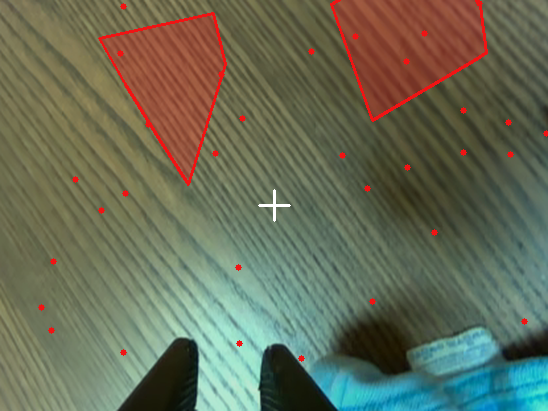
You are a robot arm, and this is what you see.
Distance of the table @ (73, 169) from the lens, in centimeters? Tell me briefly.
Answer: The depth of the table @ (73, 169) is 18.6 centimetres.
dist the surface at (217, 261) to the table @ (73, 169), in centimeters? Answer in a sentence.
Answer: distance from the surface at (217, 261) to the table @ (73, 169) is roughly 8.0 centimetres
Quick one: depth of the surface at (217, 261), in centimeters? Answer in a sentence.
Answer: The surface at (217, 261) appears at a camera distance of 16.7 centimetres.
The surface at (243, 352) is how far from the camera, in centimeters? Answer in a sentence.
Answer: The range from the camera to the surface at (243, 352) is 16.8 centimetres.
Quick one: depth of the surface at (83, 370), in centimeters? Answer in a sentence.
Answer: The camera sees the surface at (83, 370) at a depth of 19.6 centimetres.
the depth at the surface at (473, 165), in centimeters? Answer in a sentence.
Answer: In this image, the depth of the surface at (473, 165) is roughly 13.6 centimetres.
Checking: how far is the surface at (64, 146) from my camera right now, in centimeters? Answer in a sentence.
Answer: Looking through the camera, the surface at (64, 146) is about 18.6 centimetres away.
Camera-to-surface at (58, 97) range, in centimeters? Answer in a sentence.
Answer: The distance between the lens and the surface at (58, 97) is 18.4 centimetres.
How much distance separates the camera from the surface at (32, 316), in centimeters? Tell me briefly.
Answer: The surface at (32, 316) is at a depth of 20.4 centimetres.
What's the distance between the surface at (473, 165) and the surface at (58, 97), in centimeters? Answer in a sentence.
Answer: Measured point to point, the surface at (473, 165) and the surface at (58, 97) are 16.8 centimetres apart.
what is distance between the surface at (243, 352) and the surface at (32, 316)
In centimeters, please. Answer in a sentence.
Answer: A straight line from the surface at (243, 352) to the surface at (32, 316) would be 11.5 centimetres long.
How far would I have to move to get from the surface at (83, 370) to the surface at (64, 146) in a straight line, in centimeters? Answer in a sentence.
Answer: distance from the surface at (83, 370) to the surface at (64, 146) is roughly 10.7 centimetres
